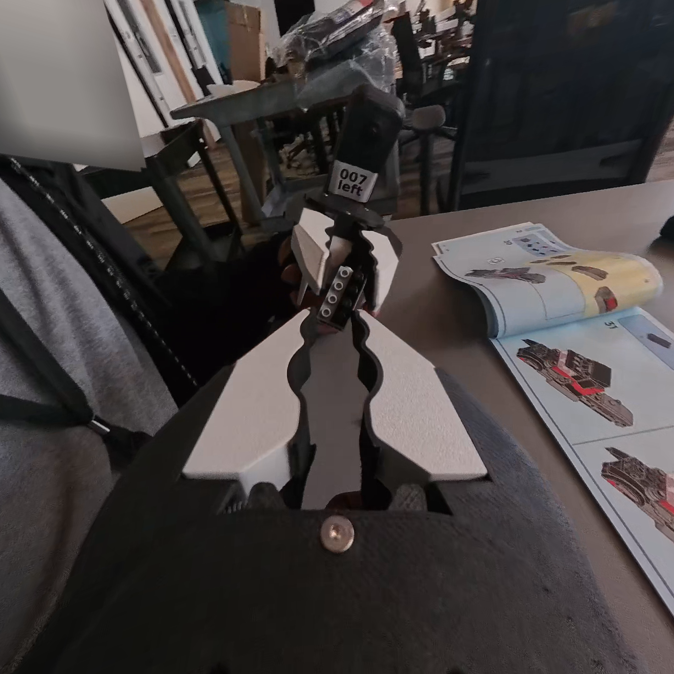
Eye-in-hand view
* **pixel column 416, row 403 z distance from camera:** 8.2 centimeters
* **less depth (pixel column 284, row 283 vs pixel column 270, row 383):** pixel column 270, row 383
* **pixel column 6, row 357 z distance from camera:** 17.1 centimeters
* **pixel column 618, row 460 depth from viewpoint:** 17.5 centimeters
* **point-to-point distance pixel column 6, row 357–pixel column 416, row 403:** 23.7 centimeters
